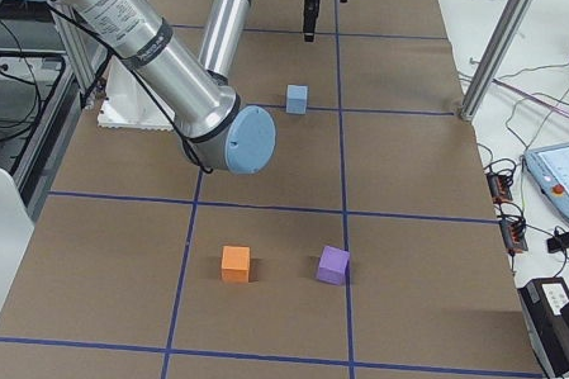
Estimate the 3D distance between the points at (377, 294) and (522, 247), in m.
0.484
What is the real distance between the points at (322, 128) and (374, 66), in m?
0.359
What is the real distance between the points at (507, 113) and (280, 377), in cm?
123.5
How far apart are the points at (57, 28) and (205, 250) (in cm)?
72.5
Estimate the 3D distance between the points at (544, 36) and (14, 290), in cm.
208.6
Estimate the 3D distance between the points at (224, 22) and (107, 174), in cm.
58.3
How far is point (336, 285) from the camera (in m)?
1.109
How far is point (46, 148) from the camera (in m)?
2.441
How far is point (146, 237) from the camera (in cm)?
118.6
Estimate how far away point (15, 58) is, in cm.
277.3
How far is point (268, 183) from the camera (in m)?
1.292
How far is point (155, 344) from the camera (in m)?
1.029
